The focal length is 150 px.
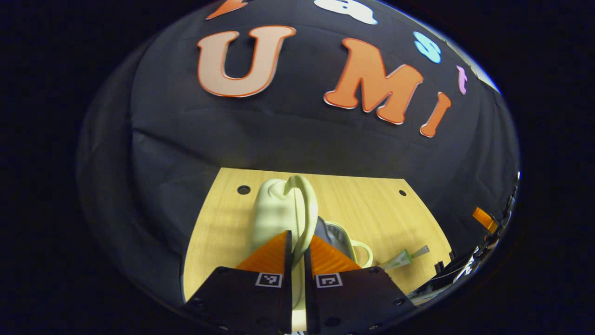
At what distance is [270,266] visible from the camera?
7.8 cm

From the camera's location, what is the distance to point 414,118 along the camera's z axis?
1.246 ft

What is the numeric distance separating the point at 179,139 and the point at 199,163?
0.464 ft

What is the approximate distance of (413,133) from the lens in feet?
1.419

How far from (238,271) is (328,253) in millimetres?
68

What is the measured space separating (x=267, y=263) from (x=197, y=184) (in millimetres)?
609

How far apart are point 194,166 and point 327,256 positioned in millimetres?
604

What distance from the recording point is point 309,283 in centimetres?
6.2

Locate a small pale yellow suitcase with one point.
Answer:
(274, 212)

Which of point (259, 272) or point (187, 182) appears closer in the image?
point (259, 272)

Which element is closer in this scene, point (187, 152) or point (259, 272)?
point (259, 272)

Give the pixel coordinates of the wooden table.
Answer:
(223, 224)

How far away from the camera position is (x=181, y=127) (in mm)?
401

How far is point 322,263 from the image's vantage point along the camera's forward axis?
0.084 meters

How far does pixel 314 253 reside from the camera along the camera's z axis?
0.099 m

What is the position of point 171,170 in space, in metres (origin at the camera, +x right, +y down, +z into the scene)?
(-0.496, 0.001, 0.437)

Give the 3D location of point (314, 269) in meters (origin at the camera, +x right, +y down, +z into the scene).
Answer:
(0.012, 0.073, 0.076)

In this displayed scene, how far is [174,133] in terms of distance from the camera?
0.397 meters
